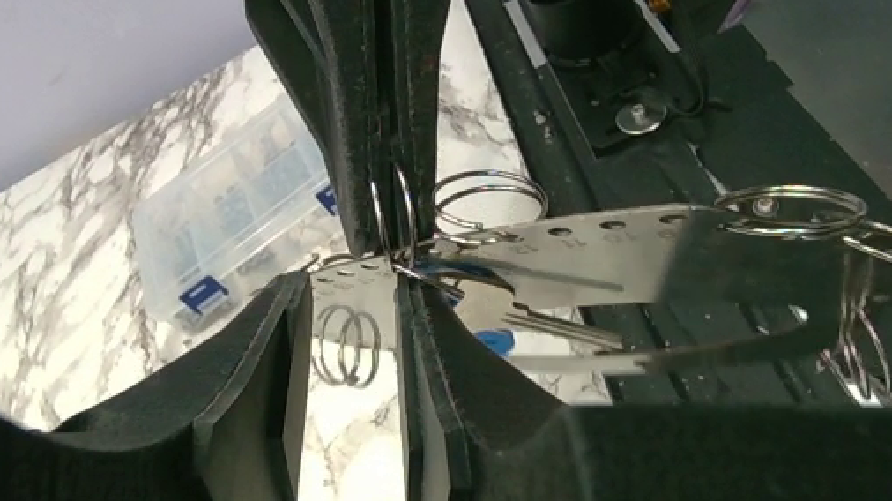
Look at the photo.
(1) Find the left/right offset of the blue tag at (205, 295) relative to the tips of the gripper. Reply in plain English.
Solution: Roughly 11.8 centimeters to the left for the blue tag at (205, 295).
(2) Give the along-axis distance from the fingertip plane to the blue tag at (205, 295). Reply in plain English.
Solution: Looks like 18.1 centimeters.
